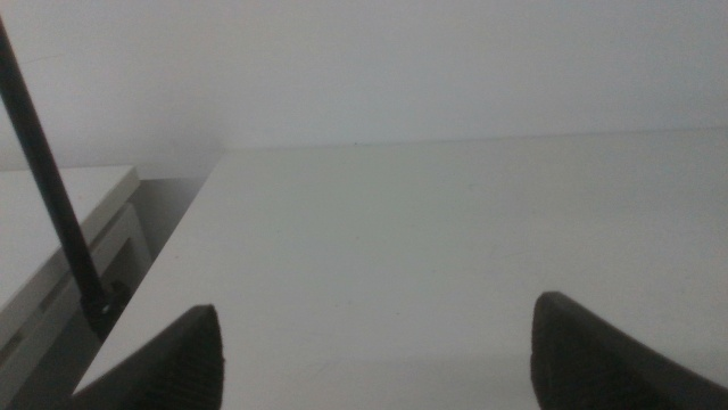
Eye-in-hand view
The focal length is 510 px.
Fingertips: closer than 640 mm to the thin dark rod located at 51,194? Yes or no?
yes
